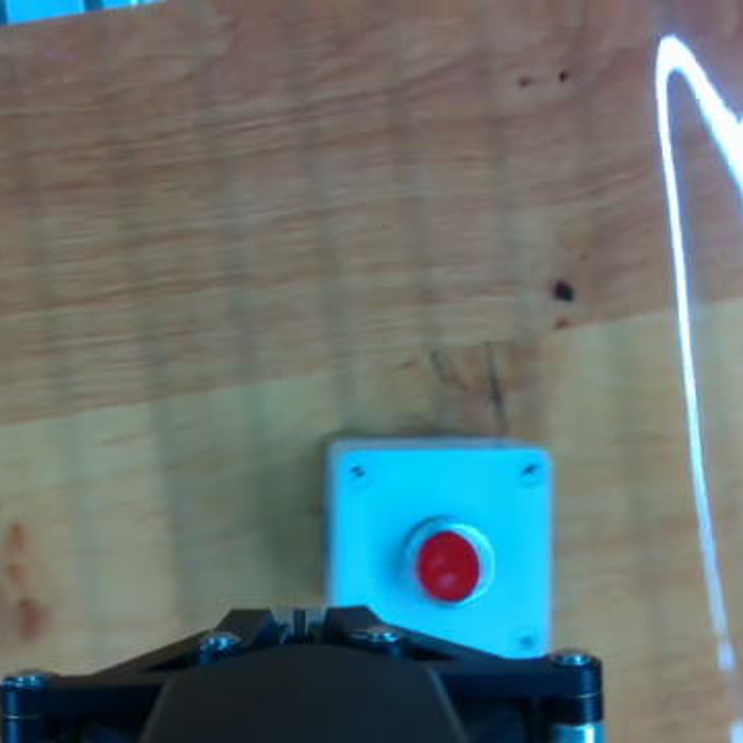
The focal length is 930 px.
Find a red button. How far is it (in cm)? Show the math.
Pixel: (448, 560)
Edge pixels: (423, 542), (474, 593)
Apparent span = sqrt((474 - 423)^2 + (593 - 542)^2) = 72 px
True span ≈ 2.4 cm
Depth = focal length * true span / apparent span = 930 * 2.4 / 72 = 31.0 cm
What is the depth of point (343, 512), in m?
0.323
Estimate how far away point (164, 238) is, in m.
0.398
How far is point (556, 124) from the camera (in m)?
0.405
